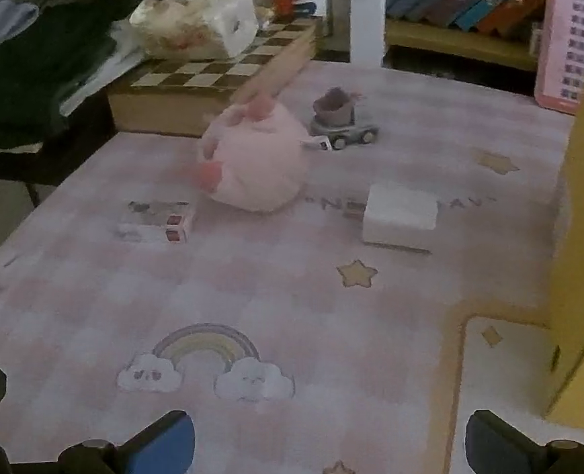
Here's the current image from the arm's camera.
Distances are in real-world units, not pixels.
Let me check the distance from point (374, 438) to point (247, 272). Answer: Around 5.7 in, point to point.
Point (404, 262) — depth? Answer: The camera is 13.4 in from point (404, 262).
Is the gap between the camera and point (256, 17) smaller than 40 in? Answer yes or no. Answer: Yes
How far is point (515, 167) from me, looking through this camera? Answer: 16.9 in.
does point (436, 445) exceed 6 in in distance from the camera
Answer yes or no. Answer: Yes
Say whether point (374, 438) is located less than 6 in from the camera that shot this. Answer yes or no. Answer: No
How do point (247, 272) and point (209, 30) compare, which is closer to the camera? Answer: Point (247, 272).
